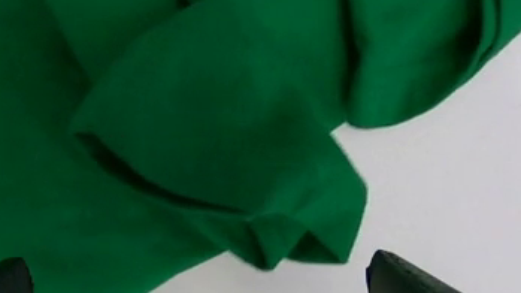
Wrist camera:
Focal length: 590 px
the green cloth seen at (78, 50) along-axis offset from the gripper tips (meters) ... 0.045
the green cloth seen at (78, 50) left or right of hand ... left
